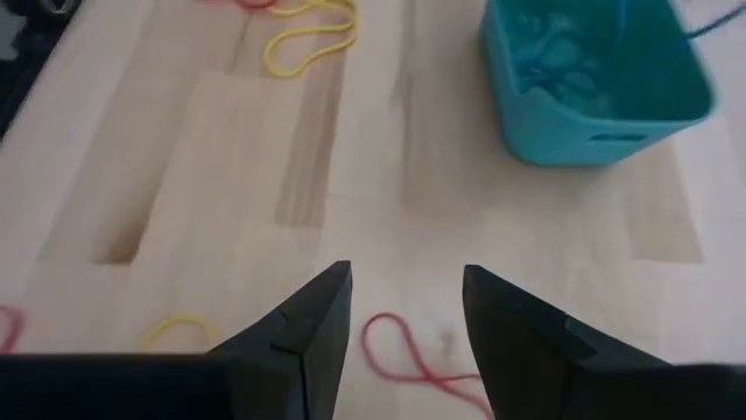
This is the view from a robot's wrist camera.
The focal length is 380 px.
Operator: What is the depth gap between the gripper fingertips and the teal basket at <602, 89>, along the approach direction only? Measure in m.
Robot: 0.189
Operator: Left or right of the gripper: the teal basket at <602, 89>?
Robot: right
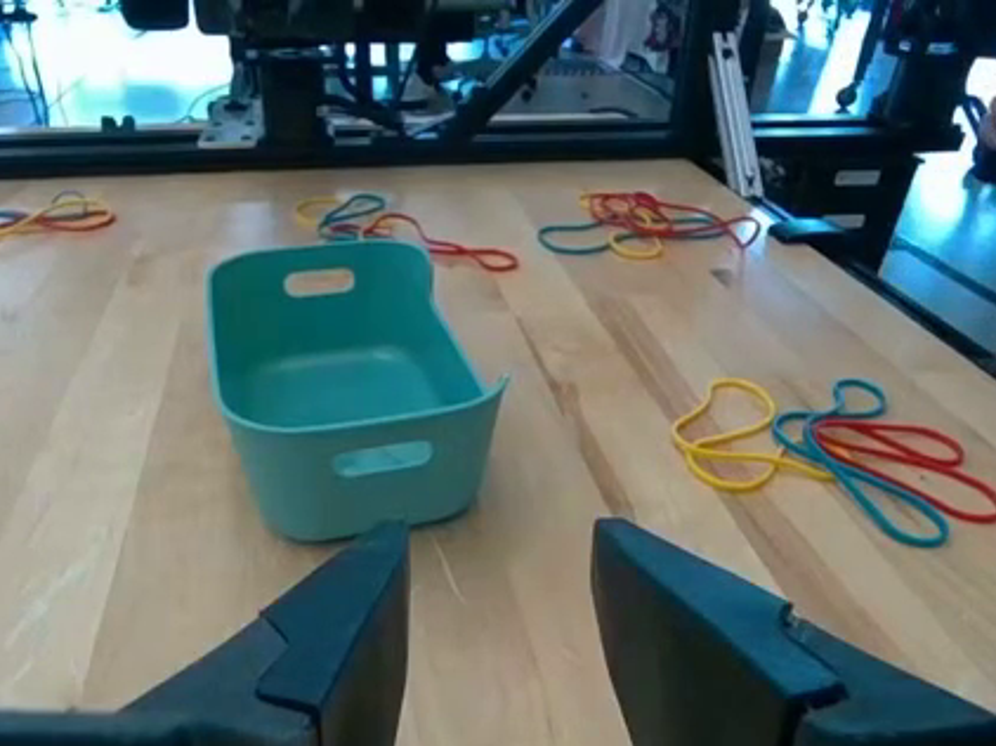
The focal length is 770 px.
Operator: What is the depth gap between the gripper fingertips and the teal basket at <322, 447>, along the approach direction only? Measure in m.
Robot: 0.134
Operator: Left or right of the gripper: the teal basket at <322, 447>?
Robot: left
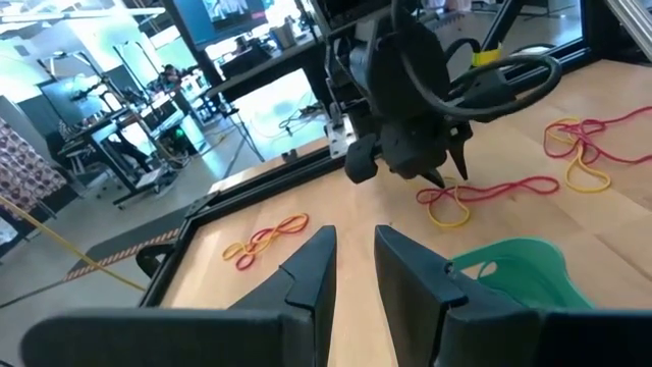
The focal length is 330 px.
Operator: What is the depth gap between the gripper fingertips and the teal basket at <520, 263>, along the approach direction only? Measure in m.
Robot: 0.101
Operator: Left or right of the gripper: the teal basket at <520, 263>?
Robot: right
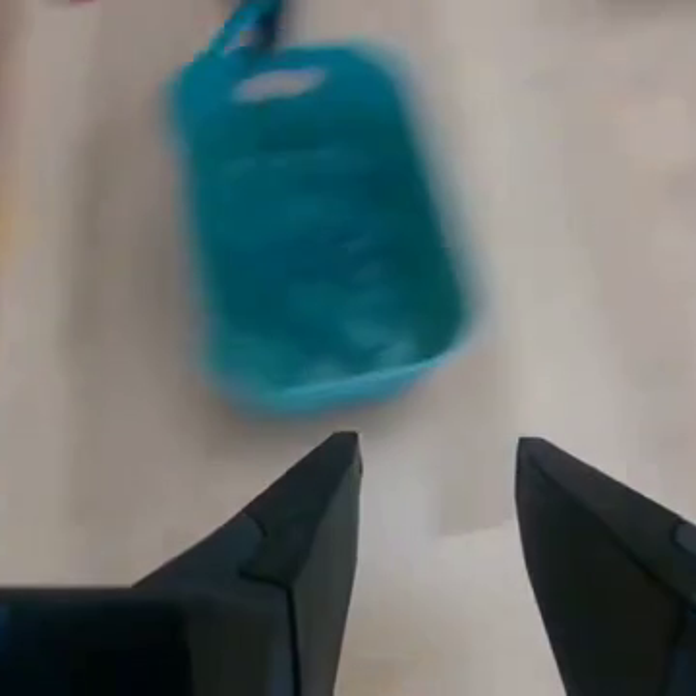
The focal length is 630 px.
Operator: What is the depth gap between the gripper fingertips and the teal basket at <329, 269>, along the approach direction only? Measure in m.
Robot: 0.193
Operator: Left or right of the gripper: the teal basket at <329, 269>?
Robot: left
